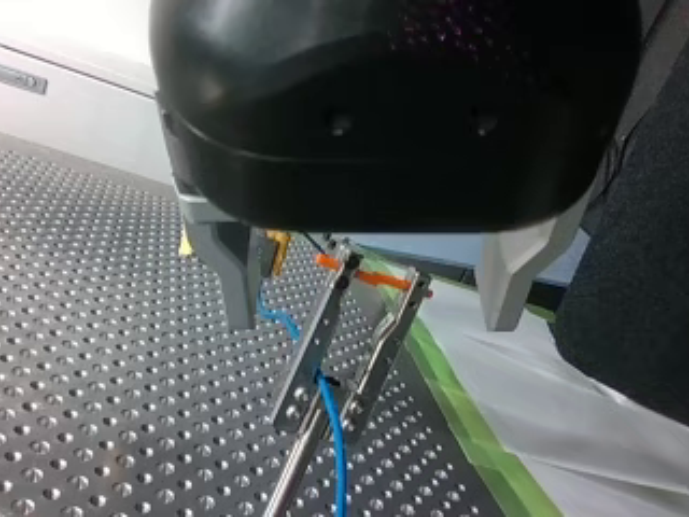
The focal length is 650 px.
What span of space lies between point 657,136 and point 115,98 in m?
0.88

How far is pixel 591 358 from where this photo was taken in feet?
2.77

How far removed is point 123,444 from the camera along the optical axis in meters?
0.33

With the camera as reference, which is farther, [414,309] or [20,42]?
[20,42]

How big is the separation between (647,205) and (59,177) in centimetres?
69.3

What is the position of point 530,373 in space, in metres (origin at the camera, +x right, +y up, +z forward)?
(0.199, -0.124, 0.706)

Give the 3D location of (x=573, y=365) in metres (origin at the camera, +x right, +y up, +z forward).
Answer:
(0.297, -0.138, 0.856)

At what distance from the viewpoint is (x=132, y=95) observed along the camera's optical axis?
46.54 inches

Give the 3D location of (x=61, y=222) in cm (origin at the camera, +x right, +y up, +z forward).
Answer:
(-24.7, 3.1, 56.6)

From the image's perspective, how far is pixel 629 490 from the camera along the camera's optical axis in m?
0.52

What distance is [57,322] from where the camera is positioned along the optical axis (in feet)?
1.35

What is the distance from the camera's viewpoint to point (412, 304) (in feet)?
0.68

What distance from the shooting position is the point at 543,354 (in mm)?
803

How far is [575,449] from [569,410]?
9.2 centimetres

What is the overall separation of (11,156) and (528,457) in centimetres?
57.9

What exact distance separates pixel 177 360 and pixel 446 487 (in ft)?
0.63

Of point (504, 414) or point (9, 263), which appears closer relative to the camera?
point (9, 263)

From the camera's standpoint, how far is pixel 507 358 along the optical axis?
28.44 inches

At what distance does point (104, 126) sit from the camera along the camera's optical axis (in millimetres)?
1184

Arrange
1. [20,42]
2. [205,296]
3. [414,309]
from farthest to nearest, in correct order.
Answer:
[20,42]
[205,296]
[414,309]

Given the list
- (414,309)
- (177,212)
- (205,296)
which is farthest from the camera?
(177,212)

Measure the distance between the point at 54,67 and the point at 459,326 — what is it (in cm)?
85.4

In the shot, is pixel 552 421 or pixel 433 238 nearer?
pixel 552 421
